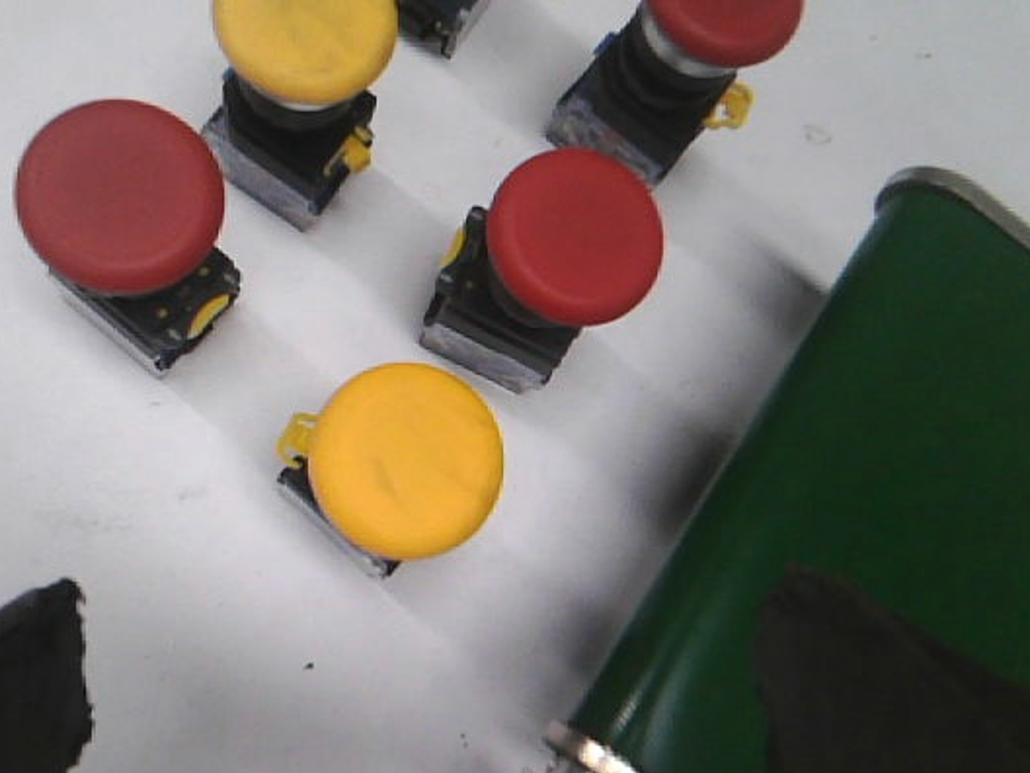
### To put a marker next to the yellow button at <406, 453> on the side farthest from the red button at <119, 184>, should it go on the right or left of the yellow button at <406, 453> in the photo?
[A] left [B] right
B

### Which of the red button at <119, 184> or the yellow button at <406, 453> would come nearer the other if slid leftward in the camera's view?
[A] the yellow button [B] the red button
A

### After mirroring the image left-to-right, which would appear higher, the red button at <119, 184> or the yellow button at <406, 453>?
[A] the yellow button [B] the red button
B

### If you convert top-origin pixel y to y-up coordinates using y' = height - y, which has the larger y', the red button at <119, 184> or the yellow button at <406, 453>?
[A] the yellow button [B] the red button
B

